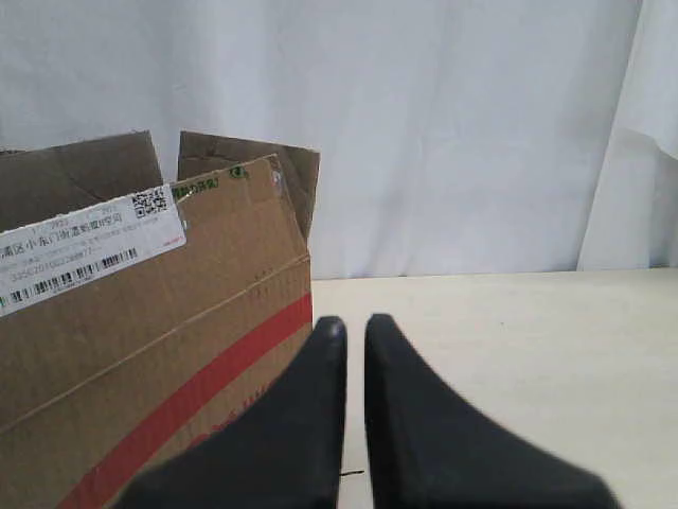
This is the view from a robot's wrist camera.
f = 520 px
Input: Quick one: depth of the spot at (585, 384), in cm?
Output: roughly 49.8 cm
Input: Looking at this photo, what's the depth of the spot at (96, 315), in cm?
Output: roughly 22.1 cm
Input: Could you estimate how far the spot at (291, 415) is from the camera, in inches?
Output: roughly 2.9 in
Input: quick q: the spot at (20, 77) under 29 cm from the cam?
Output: no
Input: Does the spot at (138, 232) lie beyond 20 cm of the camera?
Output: yes
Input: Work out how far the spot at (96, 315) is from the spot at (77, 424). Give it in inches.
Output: roughly 1.8 in
